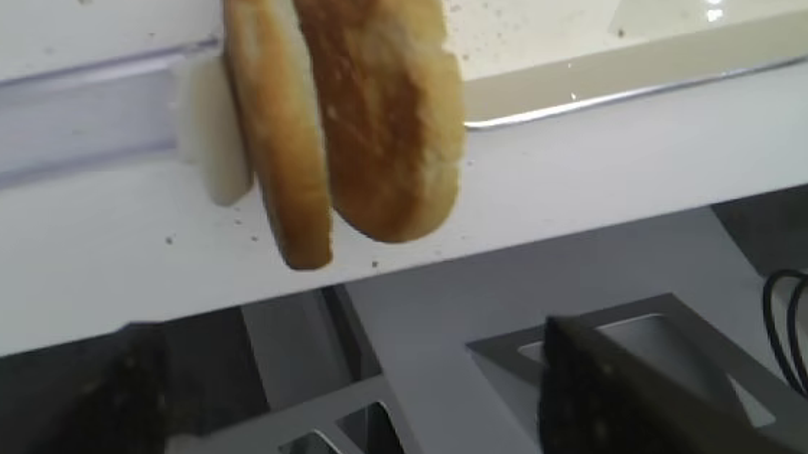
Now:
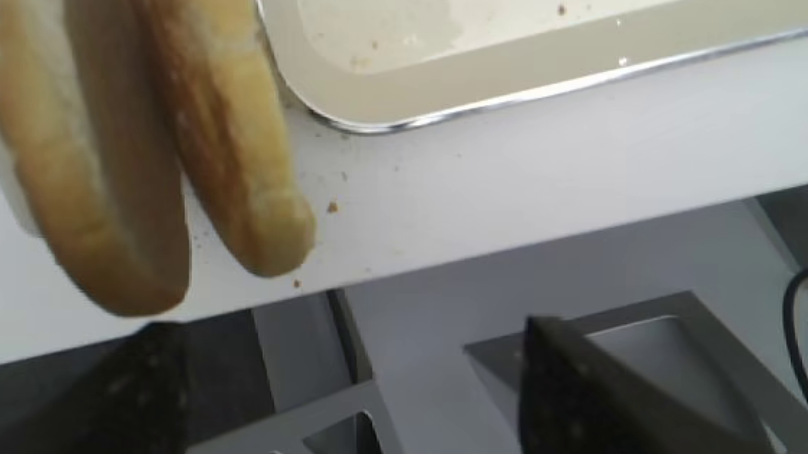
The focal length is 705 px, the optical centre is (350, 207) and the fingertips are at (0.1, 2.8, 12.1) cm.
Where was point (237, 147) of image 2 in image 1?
[423, 126]
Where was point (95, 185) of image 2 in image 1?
[320, 154]
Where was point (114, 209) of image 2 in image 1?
[326, 175]
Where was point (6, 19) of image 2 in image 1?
[264, 24]
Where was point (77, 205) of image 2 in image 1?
[309, 168]
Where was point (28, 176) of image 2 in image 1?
[275, 143]
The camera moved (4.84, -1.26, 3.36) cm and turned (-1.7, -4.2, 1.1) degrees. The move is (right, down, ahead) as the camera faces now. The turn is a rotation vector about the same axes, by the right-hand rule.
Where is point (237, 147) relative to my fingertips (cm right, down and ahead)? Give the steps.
Match in image 1: (423, 126)
Lens distortion: small
Without the rotation = (423, 126) rotated by (1.7, 4.2, -1.1) degrees = (474, 102)
Disparity in x = 474 − 237 = 237 px
Pixels from centre = 474 − 350 = 124 px
Depth = (focal length × move right − pixels from centre × move ahead) / disparity = (705 × 4.84 − 124 × 3.36) / 237 = (3412.2 − 416.64) / 237 = 2995.56 / 237 = 12.6 cm
Right of the camera = (x − centre x) × depth / focal length = (237 − 350) × 12.6 / 705 = -2.0 cm
Down from the camera = (y − centre y) × depth / focal length = (147 − 207) × 12.6 / 705 = -1.1 cm
From the fingertips = (right, down, depth) − fingertips = (-2.0, -1.1, 12.6) − (0.1, 2.8, 12.1) = (-2.1, -3.9, 0.5) cm
Would closing now pinch that exact spot? no
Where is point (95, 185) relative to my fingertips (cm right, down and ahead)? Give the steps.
Match in image 1: (320, 154)
Lens distortion: small
Without the rotation = (320, 154) rotated by (1.7, 4.2, -1.1) degrees = (370, 133)
Disparity in x = 370 − 95 = 275 px
Pixels from centre = 370 − 350 = 20 px
Depth = (focal length × move right − pixels from centre × move ahead) / disparity = (705 × 4.84 − 20 × 3.36) / 275 = (3412.2 − 67.2) / 275 = 3345 / 275 = 12.2 cm
Right of the camera = (x − centre x) × depth / focal length = (95 − 350) × 12.2 / 705 = -4.4 cm
Down from the camera = (y − centre y) × depth / focal length = (185 − 207) × 12.2 / 705 = -0.4 cm
From the fingertips = (right, down, depth) − fingertips = (-4.4, -0.4, 12.2) − (0.1, 2.8, 12.1) = (-4.5, -3.2, 0.1) cm
Would closing now pinch that exact spot? no
